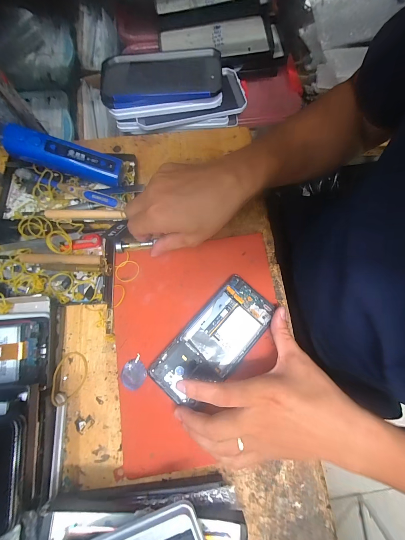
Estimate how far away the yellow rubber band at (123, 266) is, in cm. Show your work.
Edge pixels: (115, 271), (139, 271)
True size across the line of sight: about 3.1 cm
Apparent size = 139 - 115 = 24 px
Focal length: about 240 px
Depth = focal length * true size / apparent size = 240 * 3.1 / 24 = 31.0 cm
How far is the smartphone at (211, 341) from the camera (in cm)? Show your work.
Edge pixels: (259, 293), (167, 395)
True size across the line of sight: about 16.3 cm
Apparent size = sqrt((259 - 167)^2 + (395 - 293)^2) = 137 px
Depth = focal length * true size / apparent size = 240 * 16.3 / 137 = 28.6 cm
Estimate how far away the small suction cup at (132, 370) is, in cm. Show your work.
Edge pixels: (121, 383), (144, 365)
True size across the line of sight: about 3.4 cm
Apparent size = sqrt((144 - 121)^2 + (383 - 365)^2) = 29 px
Depth = focal length * true size / apparent size = 240 * 3.4 / 29 = 28.1 cm
